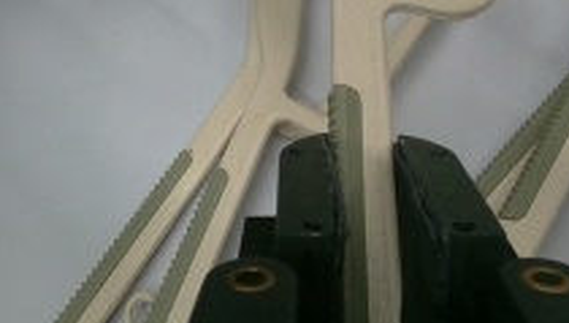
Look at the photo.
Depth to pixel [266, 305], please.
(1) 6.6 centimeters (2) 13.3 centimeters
1
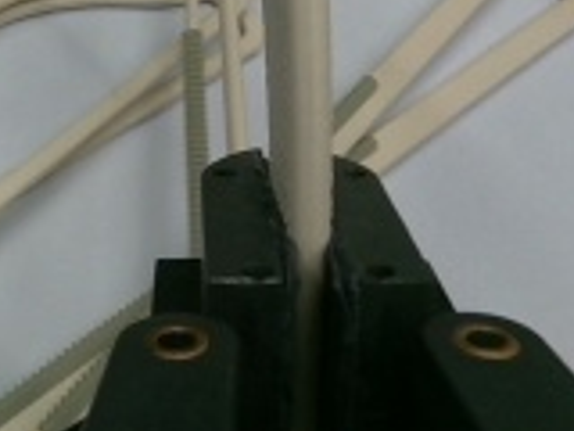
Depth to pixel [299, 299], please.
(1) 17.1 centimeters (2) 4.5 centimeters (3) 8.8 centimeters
3
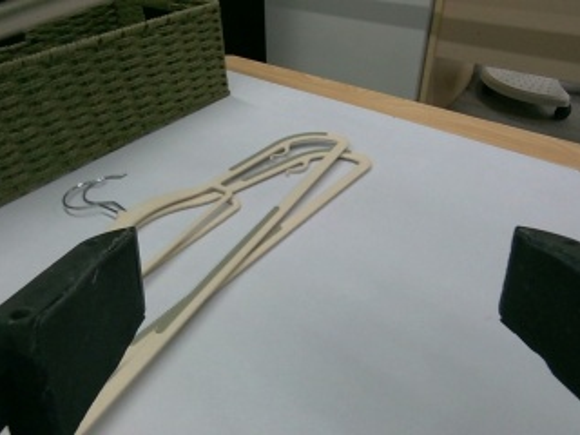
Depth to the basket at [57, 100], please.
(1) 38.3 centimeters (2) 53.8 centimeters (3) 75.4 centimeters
1
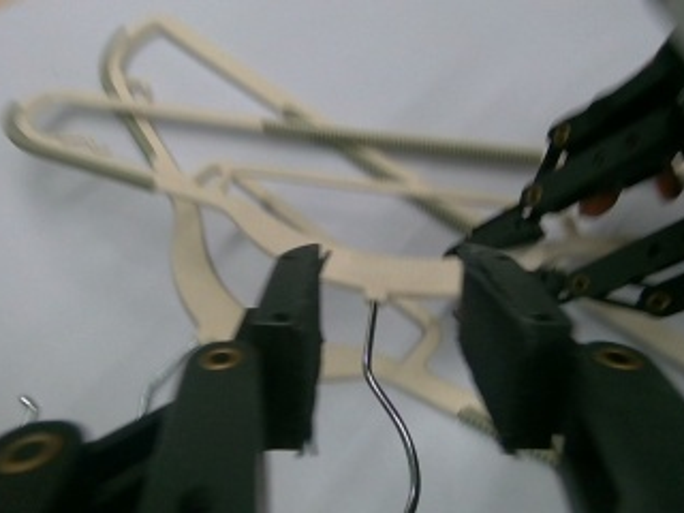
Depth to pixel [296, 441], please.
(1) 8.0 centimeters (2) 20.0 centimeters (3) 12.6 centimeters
1
